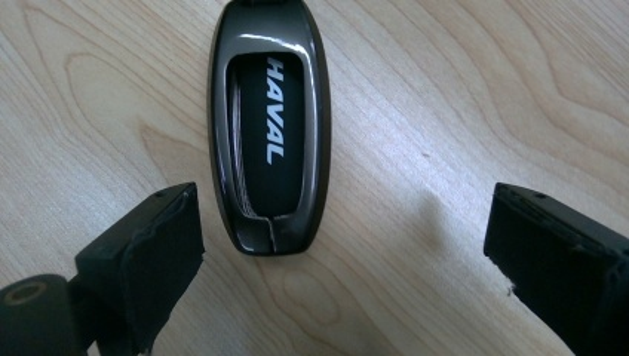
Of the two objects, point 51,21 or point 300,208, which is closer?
point 300,208

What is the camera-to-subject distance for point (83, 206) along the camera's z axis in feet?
0.398

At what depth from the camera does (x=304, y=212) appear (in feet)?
0.344

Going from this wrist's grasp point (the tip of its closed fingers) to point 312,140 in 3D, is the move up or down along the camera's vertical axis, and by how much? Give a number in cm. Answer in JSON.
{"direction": "up", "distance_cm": 1.9}

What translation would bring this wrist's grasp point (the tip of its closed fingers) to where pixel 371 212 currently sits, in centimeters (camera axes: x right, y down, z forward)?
(1.2, 0.6, 0.7)

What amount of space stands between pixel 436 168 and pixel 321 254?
0.175ft

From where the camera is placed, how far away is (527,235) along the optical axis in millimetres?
75

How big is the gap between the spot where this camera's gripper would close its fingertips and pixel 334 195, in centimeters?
0.8

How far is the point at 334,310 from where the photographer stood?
0.117 meters

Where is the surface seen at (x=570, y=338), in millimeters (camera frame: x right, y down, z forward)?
(52, 33, 65)

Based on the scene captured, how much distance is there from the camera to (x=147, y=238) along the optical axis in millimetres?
65

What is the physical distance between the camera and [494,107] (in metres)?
0.121

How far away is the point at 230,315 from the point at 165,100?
0.279 ft

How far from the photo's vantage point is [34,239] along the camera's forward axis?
12.1 cm

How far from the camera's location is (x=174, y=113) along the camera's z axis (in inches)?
4.86

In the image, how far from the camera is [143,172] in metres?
0.122

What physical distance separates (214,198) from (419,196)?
0.250 feet

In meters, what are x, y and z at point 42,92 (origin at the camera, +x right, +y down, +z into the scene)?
(-0.106, -0.033, 0.125)

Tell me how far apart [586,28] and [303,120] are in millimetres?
115

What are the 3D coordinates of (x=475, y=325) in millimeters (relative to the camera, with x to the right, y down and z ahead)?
(58, 53, 115)

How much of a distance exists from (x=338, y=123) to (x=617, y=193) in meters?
0.106

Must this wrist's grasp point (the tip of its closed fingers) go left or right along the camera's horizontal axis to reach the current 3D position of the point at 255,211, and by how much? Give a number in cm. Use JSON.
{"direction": "left", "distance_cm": 2.8}

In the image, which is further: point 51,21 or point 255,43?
point 51,21

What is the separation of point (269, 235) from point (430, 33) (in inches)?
3.83
